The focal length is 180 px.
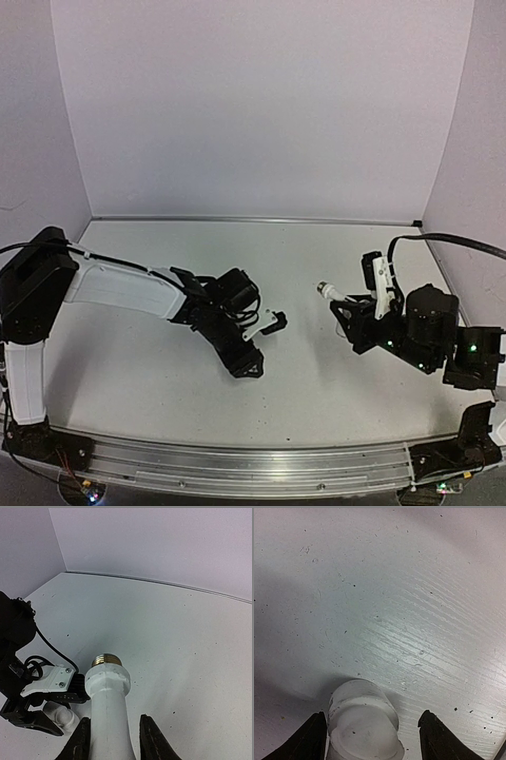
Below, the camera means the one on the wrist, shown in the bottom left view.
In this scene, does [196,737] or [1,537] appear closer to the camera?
[196,737]

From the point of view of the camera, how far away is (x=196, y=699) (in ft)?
0.990

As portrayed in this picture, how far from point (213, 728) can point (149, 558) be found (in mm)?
585

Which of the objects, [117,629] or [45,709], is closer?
[45,709]

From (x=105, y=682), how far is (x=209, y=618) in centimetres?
43.9

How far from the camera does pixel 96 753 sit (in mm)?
62

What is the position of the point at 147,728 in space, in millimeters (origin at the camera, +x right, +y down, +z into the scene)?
(11, 46, 79)

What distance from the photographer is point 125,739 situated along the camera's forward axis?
0.069 m

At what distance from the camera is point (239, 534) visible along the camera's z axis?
41.2 cm

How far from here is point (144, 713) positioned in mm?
298

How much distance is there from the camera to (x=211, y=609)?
482 millimetres

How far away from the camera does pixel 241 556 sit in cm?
45.2

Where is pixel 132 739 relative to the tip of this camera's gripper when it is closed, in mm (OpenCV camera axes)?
(15, 124, 172)

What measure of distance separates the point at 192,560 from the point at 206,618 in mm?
229

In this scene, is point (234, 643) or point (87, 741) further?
point (234, 643)

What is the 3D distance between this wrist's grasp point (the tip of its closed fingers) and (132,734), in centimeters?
21.4

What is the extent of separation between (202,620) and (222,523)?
305 millimetres

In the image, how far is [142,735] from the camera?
0.079m

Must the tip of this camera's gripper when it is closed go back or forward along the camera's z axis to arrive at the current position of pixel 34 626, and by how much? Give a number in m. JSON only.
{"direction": "forward", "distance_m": 0.101}

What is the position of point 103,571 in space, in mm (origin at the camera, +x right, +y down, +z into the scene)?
(-103, -285, 792)

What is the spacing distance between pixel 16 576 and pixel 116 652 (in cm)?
58.4

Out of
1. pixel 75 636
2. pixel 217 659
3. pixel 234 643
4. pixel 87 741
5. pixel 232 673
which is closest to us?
pixel 87 741

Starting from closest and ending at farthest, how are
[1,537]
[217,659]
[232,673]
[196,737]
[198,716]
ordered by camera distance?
[196,737] < [198,716] < [232,673] < [217,659] < [1,537]

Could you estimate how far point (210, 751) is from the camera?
0.228 m

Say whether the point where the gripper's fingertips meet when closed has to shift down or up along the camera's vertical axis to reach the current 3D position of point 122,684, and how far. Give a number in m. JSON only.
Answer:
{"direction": "up", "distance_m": 0.024}

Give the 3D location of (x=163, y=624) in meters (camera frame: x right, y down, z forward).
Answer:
(0.096, -0.025, 0.463)

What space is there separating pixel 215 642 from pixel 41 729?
0.398m
